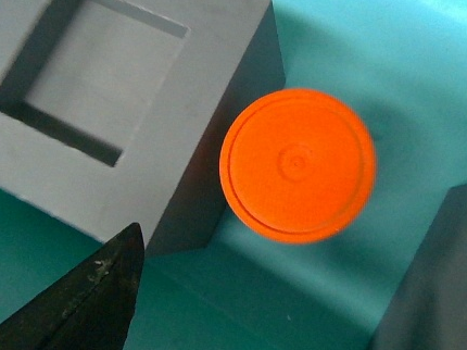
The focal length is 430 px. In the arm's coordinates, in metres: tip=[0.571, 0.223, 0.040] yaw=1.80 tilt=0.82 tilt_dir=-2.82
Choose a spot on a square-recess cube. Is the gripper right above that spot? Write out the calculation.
Square-recess cube: pixel (92, 89)
Spot straight below the gripper: (312, 240)
Offset right in the picture ≈ -0.072 m
Offset up in the picture ≈ 0.048 m
Picture right, in the arm's axes = (cos(yaw), sin(yaw)) = (cos(1.80), sin(1.80)) = (-0.227, 0.974)
Picture up, in the arm's axes = (-sin(yaw), cos(yaw)) = (-0.974, -0.227)
Move = offset right * picture right + offset up * picture up = -0.072 * (-0.227, 0.974) + 0.048 * (-0.974, -0.227) = (-0.030, -0.081) m
Target = tip + move = (0.571, 0.223) + (-0.030, -0.081) = (0.541, 0.142) m
Distance to move = sqrt((-0.030)^2 + (-0.081)^2) = 0.086 m
Lined up (within 0.02 m)? 0.086 >= 0.02, so no
